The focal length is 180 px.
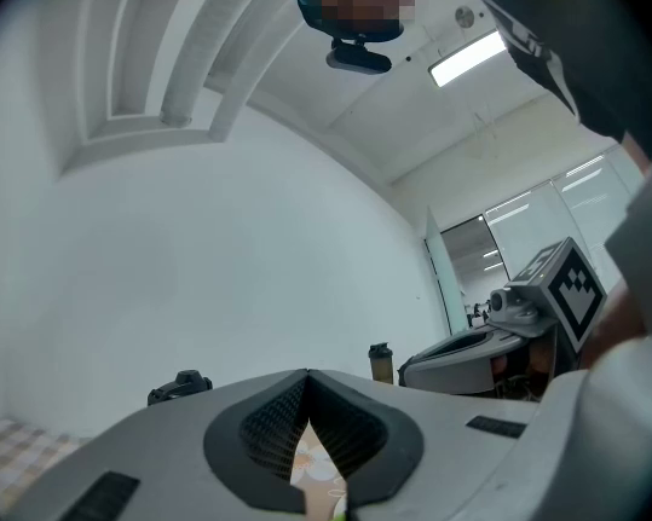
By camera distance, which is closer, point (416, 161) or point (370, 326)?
point (370, 326)

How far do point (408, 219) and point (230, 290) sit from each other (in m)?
2.801

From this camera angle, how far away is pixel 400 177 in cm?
285.8

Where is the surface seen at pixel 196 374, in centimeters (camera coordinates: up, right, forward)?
(-17.4, -19.8, 20.9)

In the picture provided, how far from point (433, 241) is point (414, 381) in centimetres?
273.1

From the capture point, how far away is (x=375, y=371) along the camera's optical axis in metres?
0.578

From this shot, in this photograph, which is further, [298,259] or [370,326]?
[370,326]

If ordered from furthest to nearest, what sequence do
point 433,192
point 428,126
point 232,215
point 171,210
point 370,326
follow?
point 433,192 → point 428,126 → point 370,326 → point 232,215 → point 171,210

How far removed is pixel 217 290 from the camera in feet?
1.515

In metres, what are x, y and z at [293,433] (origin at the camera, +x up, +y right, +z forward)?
(-0.096, -0.016, 0.075)

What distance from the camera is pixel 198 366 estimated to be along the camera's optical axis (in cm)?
35.1

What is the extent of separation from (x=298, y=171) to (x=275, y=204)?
0.348m

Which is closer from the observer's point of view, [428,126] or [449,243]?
[428,126]

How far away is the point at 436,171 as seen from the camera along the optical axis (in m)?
2.519

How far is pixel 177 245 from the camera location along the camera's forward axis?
421mm

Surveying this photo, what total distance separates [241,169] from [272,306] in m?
0.581

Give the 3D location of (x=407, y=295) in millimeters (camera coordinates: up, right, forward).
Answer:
(-273, 654, 1397)

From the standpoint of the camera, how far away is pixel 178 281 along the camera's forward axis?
39.4 cm

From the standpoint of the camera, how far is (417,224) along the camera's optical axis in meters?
2.644

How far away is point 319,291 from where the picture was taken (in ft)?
2.449

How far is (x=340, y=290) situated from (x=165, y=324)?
68.4cm

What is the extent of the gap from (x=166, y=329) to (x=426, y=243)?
9.524 feet

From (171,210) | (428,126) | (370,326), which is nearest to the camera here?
(171,210)
